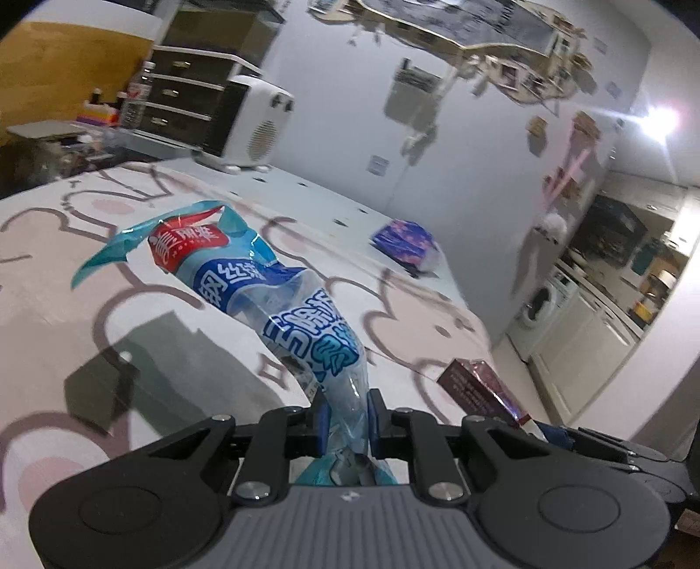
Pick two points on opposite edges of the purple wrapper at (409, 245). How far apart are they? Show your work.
Physical size ~ 13.0 cm
Opposite edges: (383, 226), (437, 266)
Size in pixels = sqrt((437 - 383)**2 + (266 - 226)**2) = 67 px
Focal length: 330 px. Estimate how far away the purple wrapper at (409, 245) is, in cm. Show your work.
Depth = focal length * physical size / size in pixels = 330 * 13.0 / 67 = 64.0 cm
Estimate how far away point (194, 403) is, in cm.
18.4
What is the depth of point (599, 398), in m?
1.516
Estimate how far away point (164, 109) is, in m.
0.673
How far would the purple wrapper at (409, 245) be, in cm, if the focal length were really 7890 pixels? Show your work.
Depth = focal length * physical size / size in pixels = 7890 * 13.0 / 67 = 1530.9 cm
